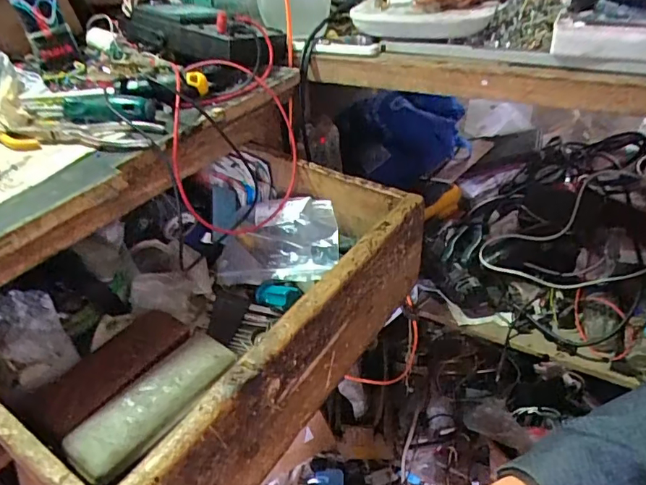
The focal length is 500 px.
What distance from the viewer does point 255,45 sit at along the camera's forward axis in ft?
1.859

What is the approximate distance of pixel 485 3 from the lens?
0.597m

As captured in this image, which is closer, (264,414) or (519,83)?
(264,414)

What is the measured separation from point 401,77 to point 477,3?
0.426ft

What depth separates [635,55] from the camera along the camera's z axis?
1.528 ft

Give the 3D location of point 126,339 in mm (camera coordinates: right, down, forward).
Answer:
(-184, 91, 470)

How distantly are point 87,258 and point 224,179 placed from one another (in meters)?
0.192

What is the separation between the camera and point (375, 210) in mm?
555

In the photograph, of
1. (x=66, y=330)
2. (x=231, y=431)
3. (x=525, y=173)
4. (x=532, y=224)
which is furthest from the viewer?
(x=525, y=173)

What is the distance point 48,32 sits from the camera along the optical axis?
0.603 metres

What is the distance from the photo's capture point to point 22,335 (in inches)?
17.29

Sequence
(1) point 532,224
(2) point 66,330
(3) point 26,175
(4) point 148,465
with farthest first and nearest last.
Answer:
(1) point 532,224 > (2) point 66,330 > (3) point 26,175 > (4) point 148,465

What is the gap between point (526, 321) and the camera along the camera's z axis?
744 mm

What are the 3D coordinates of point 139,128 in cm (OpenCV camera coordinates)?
(-17.1, -10.7, 47.5)

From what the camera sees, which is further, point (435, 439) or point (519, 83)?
point (435, 439)

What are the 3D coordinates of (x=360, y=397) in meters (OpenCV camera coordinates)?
(0.069, 0.283, 0.917)

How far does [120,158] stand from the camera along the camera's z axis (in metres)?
0.455

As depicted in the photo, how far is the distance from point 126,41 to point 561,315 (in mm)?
702

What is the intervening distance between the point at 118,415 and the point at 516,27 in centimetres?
55.6

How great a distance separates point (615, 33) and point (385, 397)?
0.732m

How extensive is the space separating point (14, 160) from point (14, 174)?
3.1 cm

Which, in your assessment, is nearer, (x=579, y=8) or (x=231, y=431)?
(x=231, y=431)

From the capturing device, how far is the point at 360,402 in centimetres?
92.2
